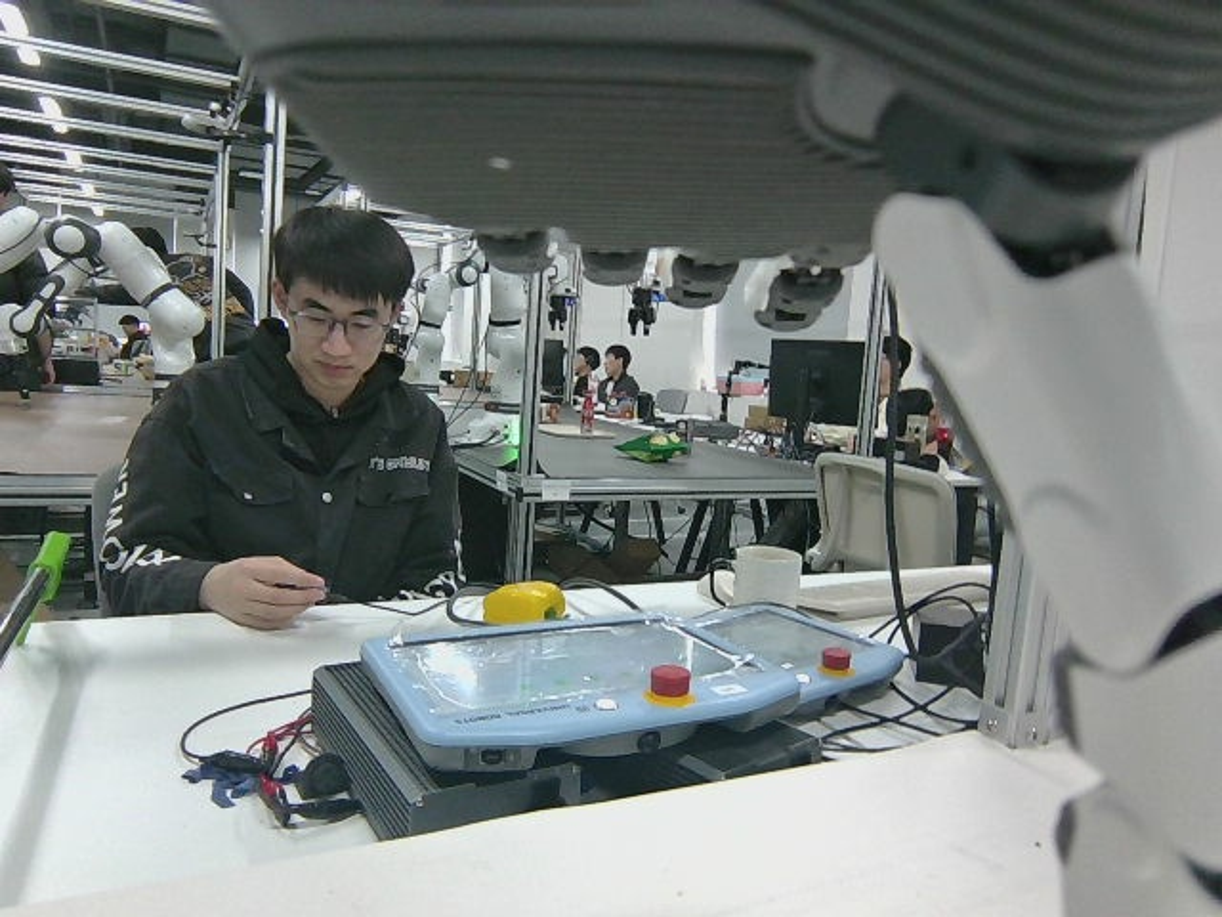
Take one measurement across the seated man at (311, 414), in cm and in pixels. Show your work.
Real size ≈ 44.3 cm
Endpoints: (128, 451), (418, 393)
Size in the image = sqrt((418 - 128)^2 + (451 - 393)^2) = 296 px
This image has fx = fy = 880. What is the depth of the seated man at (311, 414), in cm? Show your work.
Depth = focal length * real size / size in the image = 880 * 44.3 / 296 = 131.7 cm
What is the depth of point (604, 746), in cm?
59.0
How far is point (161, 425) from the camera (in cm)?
128.5
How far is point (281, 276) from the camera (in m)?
1.286
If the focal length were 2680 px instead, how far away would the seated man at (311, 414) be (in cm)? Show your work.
Depth = focal length * real size / size in the image = 2680 * 44.3 / 296 = 401.1 cm
